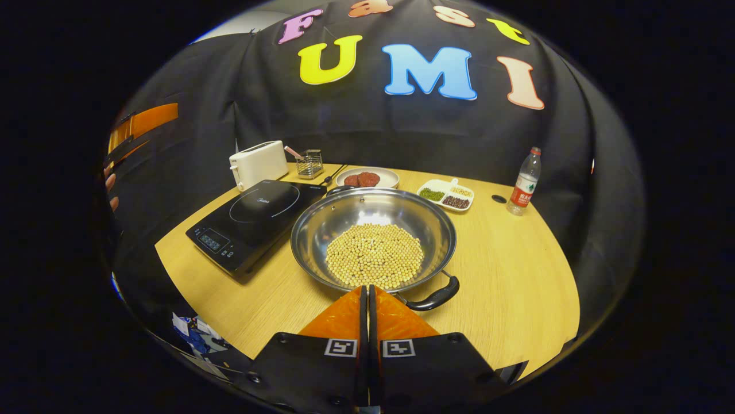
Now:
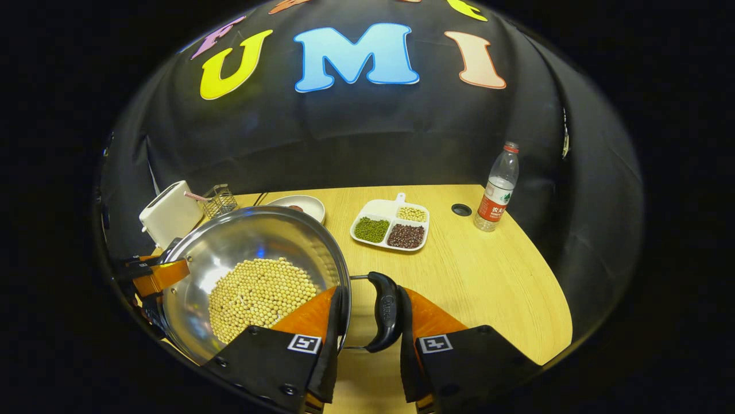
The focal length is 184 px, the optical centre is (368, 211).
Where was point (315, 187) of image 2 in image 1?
[388, 166]
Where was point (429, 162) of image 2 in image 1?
[479, 161]
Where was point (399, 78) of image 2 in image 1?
[462, 94]
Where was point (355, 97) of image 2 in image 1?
[428, 104]
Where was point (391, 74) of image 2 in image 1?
[456, 90]
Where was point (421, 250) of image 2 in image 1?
[465, 212]
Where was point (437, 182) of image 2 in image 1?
[483, 179]
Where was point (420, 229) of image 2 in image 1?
[466, 201]
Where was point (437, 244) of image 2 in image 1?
[477, 213]
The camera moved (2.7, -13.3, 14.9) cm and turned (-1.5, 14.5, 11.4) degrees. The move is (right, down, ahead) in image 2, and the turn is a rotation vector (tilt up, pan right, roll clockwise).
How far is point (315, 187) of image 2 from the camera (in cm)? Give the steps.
In image 1: (388, 166)
Lens distortion: too large to triangulate
Depth ≈ 60.5 cm
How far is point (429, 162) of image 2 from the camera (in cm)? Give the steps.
In image 1: (479, 161)
Lens distortion: too large to triangulate
Depth ≈ 54.5 cm
